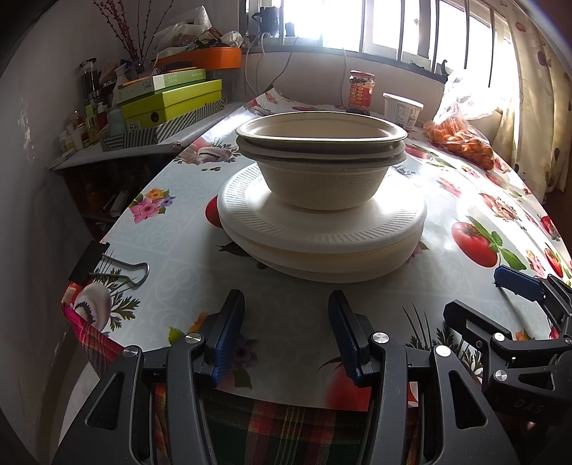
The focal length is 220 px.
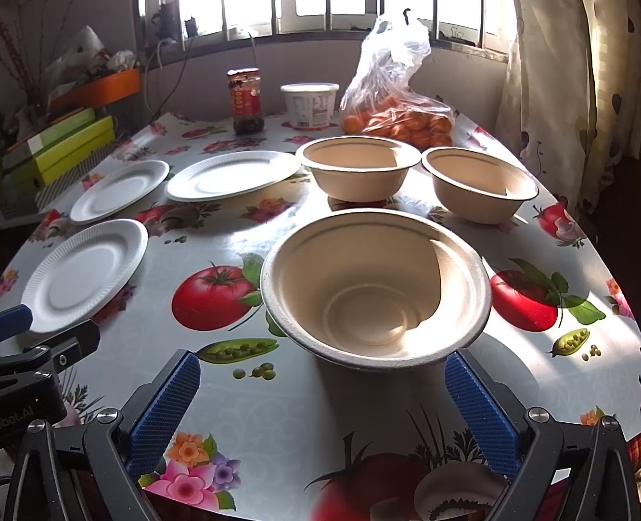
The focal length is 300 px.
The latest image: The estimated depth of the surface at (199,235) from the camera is 28 centimeters.
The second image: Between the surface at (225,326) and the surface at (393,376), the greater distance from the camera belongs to the surface at (225,326).
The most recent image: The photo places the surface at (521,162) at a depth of 49 centimeters.
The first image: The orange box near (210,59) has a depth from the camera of 46 centimeters.
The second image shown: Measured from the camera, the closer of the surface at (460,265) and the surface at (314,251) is the surface at (460,265).
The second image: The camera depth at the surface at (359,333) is 19 centimeters.
